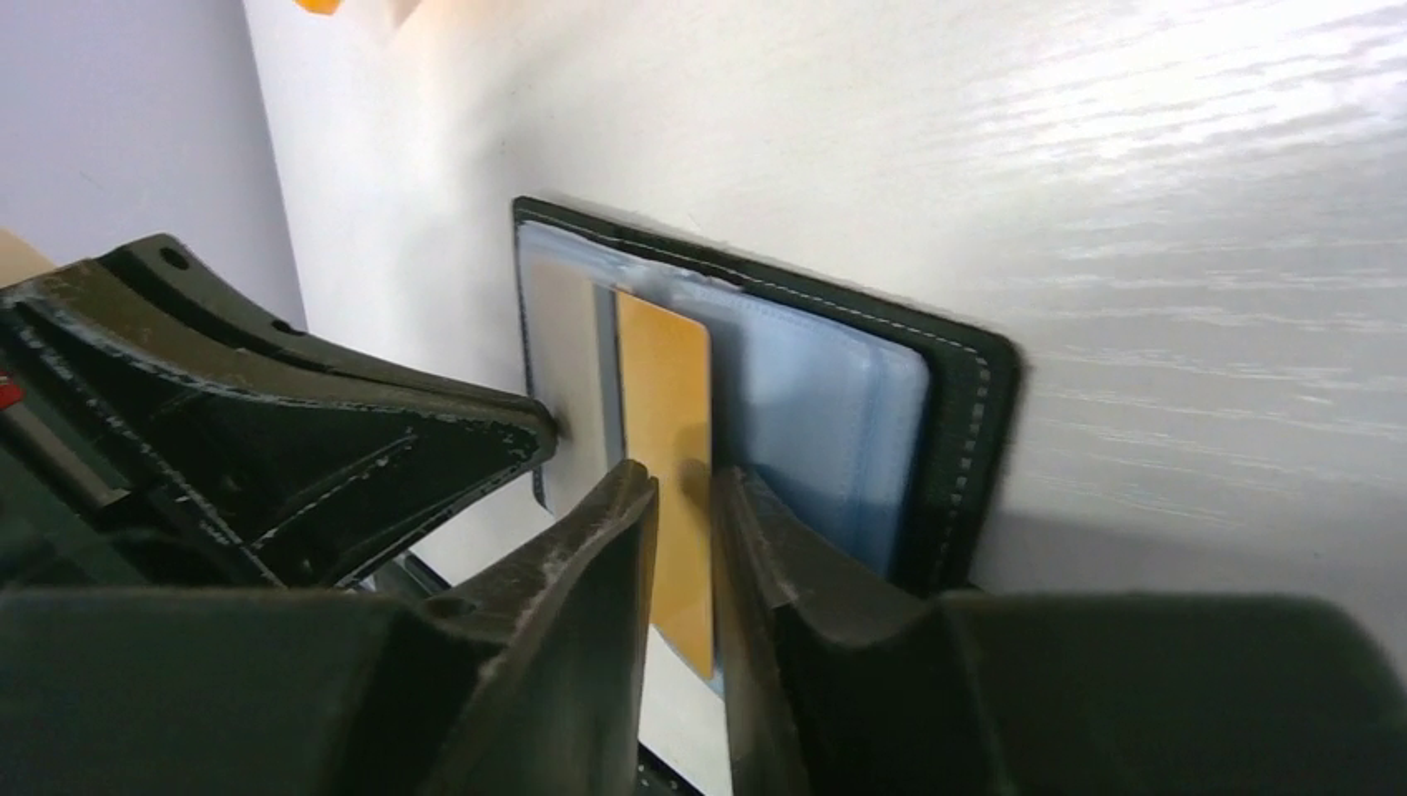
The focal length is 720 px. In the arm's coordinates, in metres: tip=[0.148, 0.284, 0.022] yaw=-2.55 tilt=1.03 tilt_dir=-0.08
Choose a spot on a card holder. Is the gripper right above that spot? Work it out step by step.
Card holder: pixel (661, 266)
Going straight down, the gripper lands at: (701, 477)
Error right in the image ≈ -0.020 m
Error up in the image ≈ 0.041 m
Image right, in the arm's axes = (cos(yaw), sin(yaw)) = (cos(-2.55), sin(-2.55)) = (-0.830, -0.558)
Image up, in the arm's axes = (-sin(yaw), cos(yaw)) = (0.558, -0.830)
Move = error right * image right + error up * image up = -0.020 * (-0.830, -0.558) + 0.041 * (0.558, -0.830) = (0.039, -0.023) m
New position = tip + move = (0.148, 0.284) + (0.039, -0.023) = (0.187, 0.261) m
Length of the move = sqrt(0.039^2 + (-0.023)^2) = 0.045 m
Lined up (within 0.02 m)? 0.045 >= 0.02, so no
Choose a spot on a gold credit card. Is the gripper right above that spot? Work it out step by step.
Gold credit card: pixel (661, 339)
Going straight down, the gripper lands at: (701, 477)
Error right in the image ≈ -0.013 m
Error up in the image ≈ 0.027 m
Image right, in the arm's axes = (cos(yaw), sin(yaw)) = (cos(-2.55), sin(-2.55)) = (-0.830, -0.558)
Image up, in the arm's axes = (-sin(yaw), cos(yaw)) = (0.558, -0.830)
Move = error right * image right + error up * image up = -0.013 * (-0.830, -0.558) + 0.027 * (0.558, -0.830) = (0.026, -0.015) m
New position = tip + move = (0.148, 0.284) + (0.026, -0.015) = (0.174, 0.269) m
Length of the move = sqrt(0.026^2 + (-0.015)^2) = 0.030 m
Lined up (within 0.02 m)? 0.030 >= 0.02, so no
